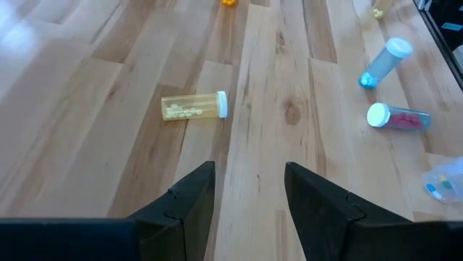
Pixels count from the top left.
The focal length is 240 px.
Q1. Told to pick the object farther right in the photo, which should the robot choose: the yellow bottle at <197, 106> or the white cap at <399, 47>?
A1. The white cap.

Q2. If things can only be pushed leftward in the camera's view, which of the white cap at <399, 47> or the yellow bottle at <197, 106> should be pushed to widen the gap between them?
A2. The yellow bottle.

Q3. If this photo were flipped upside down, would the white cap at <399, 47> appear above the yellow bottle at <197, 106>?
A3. No.

